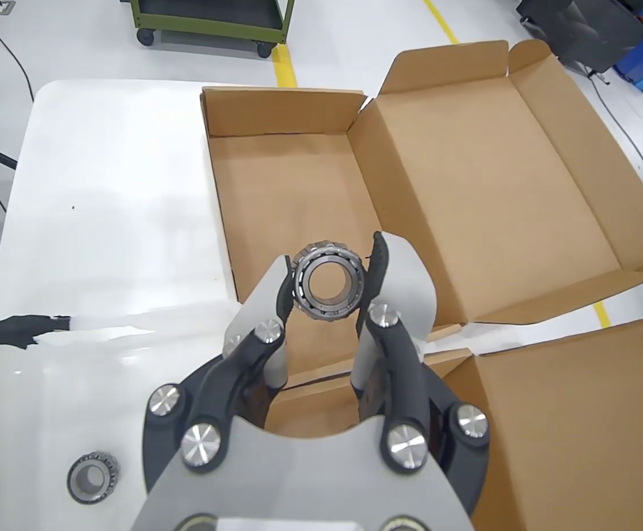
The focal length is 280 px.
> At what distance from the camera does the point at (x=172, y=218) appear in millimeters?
303 millimetres
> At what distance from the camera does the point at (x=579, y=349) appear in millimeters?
227 millimetres
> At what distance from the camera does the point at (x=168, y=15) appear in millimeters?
1020 millimetres
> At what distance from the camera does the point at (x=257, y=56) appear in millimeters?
1270 millimetres
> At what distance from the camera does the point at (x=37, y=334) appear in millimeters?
164 millimetres
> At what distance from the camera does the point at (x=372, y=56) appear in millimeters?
1497 millimetres
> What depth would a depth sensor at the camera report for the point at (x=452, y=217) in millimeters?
307 millimetres
